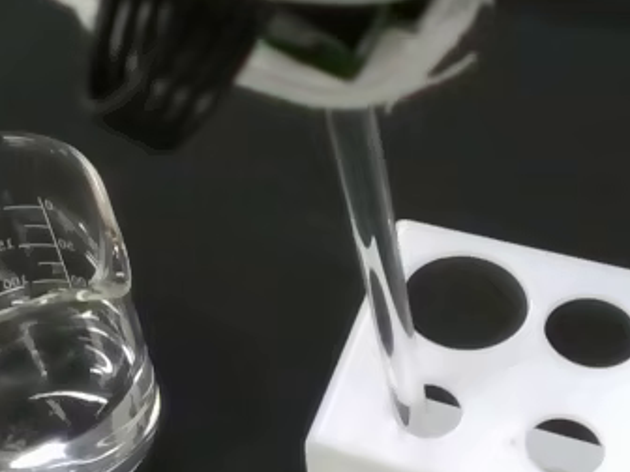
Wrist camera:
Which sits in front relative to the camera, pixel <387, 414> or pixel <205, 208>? pixel <387, 414>
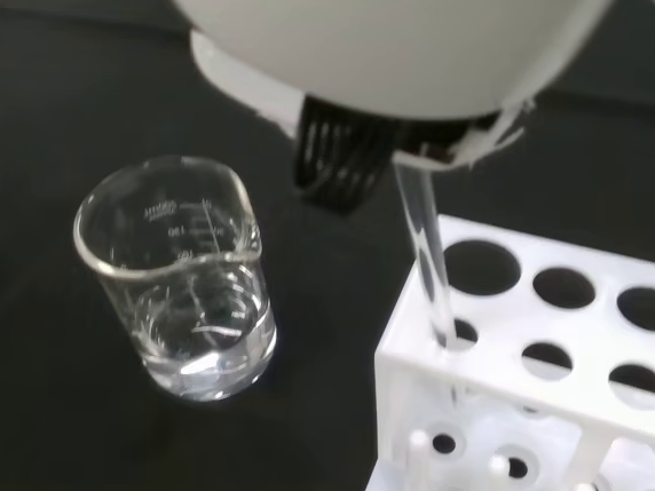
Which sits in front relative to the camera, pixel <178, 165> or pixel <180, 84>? pixel <178, 165>
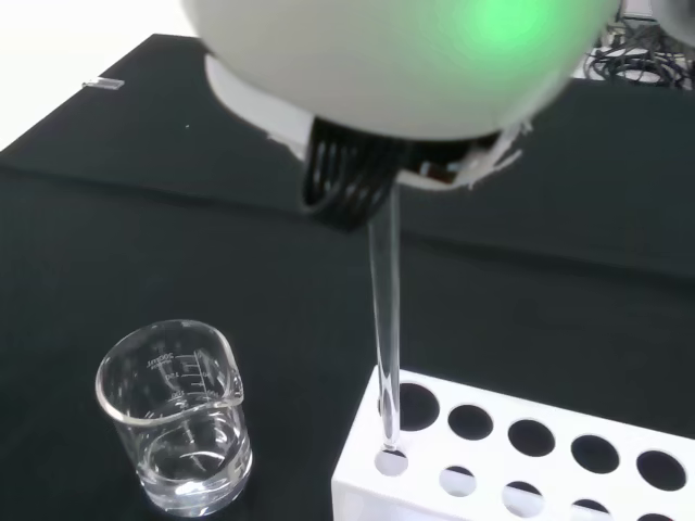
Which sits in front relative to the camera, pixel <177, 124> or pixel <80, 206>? pixel <80, 206>
